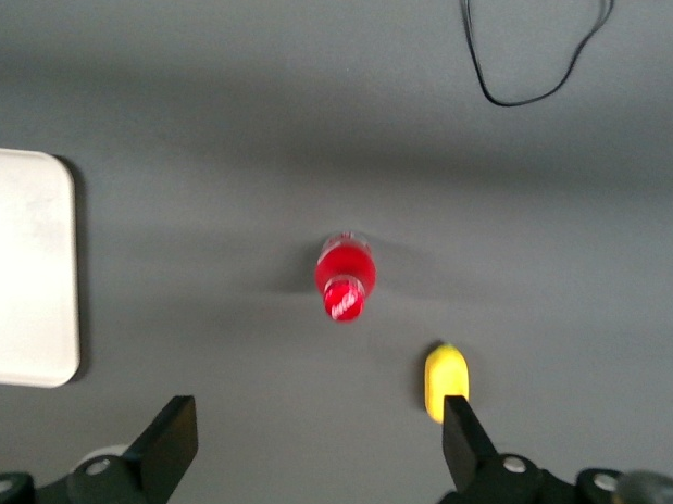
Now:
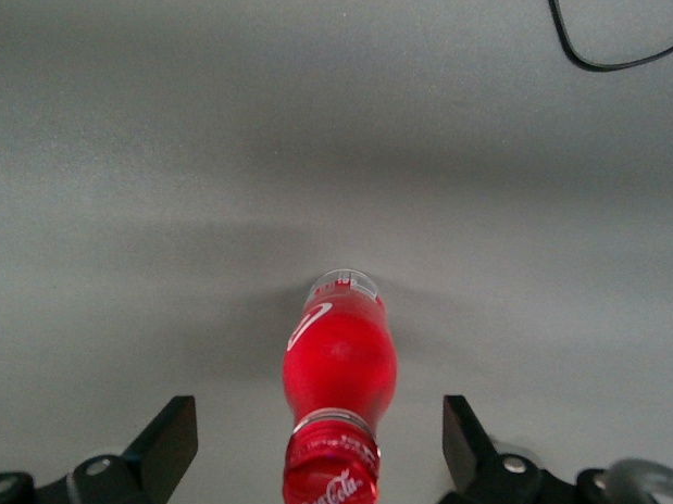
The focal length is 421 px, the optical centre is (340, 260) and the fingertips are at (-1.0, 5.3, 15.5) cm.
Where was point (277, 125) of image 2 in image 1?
[305, 138]
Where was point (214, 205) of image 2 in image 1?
[263, 188]
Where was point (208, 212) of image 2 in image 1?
[258, 192]
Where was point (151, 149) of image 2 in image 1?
[223, 151]
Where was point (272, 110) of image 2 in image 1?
[301, 128]
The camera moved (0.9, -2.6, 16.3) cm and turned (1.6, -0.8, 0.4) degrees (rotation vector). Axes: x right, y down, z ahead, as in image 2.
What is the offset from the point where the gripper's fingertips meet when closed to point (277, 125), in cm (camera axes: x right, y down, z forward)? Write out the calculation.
In image 1: (305, 138)
Lens distortion: small
Without the rotation = (305, 138) rotated by (-1.6, 0.8, -0.4) degrees = (310, 151)
Parallax in x = 310 − 277 = 33 px
Pixels from centre = 310 − 340 = -30 px
Depth = (focal length × move right − pixels from centre × move ahead) / parallax = (421 × 0.9 − (-30) × 16.3) / 33 = (378.9 − (-489)) / 33 = 867.9 / 33 = 26.3 cm
Right of the camera = (x − centre x) × depth / focal length = (277 − 340) × 26.3 / 421 = -3.9 cm
Down from the camera = (y − centre y) × depth / focal length = (125 − 260) × 26.3 / 421 = -8.4 cm
Offset = (right, down, depth) − fingertips = (-3.9, -8.4, 26.3) − (-1.0, 5.3, 15.5) = (-2.9, -13.7, 10.8) cm
Between the fingers? no
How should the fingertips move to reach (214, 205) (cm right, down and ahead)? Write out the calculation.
In image 1: (263, 188)
Lens distortion: small
Without the rotation = (263, 188) rotated by (-1.6, 0.8, -0.4) degrees = (269, 201)
Parallax in x = 269 − 214 = 55 px
Pixels from centre = 269 − 340 = -71 px
Depth = (focal length × move right − pixels from centre × move ahead) / parallax = (421 × 0.9 − (-71) × 16.3) / 55 = (378.9 − (-1157.3)) / 55 = 1536.2 / 55 = 27.9 cm
Right of the camera = (x − centre x) × depth / focal length = (214 − 340) × 27.9 / 421 = -8.4 cm
Down from the camera = (y − centre y) × depth / focal length = (205 − 260) × 27.9 / 421 = -3.6 cm
Offset = (right, down, depth) − fingertips = (-8.4, -3.6, 27.9) − (-1.0, 5.3, 15.5) = (-7.4, -8.9, 12.4) cm
Between the fingers? no
